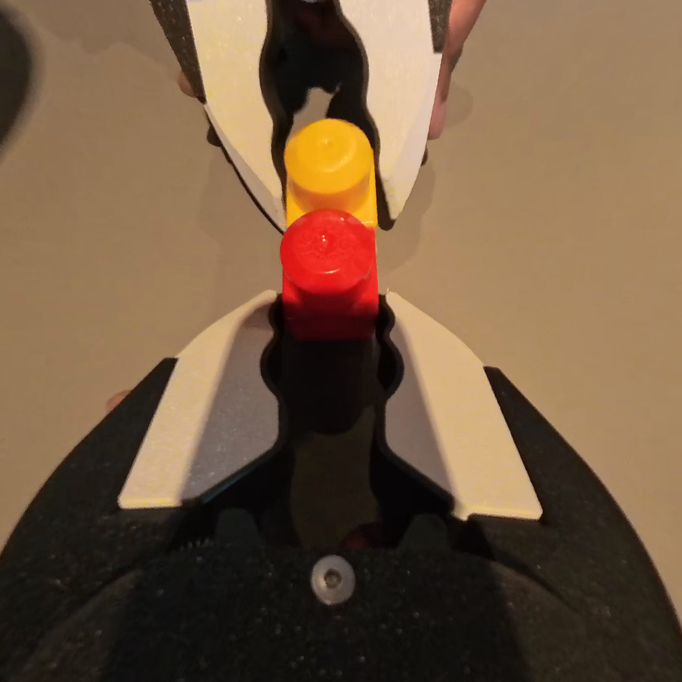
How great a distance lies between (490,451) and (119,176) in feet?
0.65

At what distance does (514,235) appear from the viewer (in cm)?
16.3

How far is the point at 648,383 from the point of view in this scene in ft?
0.49

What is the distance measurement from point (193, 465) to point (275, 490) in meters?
0.02

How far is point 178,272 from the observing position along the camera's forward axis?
0.537 ft

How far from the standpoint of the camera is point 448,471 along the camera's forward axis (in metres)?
0.07

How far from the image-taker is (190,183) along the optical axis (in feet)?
0.57

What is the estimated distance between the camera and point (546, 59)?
0.18 meters

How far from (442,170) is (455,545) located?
156 millimetres

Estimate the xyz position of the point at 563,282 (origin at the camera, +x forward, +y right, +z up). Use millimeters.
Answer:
(158, 93, 25)

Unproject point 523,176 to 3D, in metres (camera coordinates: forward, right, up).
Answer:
(0.169, 0.083, 0.075)

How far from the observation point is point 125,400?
8.0cm

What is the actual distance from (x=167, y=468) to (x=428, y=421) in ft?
0.17

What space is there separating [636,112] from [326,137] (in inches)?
6.45

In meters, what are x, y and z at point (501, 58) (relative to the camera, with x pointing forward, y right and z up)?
(0.183, 0.080, 0.143)

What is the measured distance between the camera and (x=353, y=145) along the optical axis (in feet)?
0.36

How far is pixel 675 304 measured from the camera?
0.15 metres
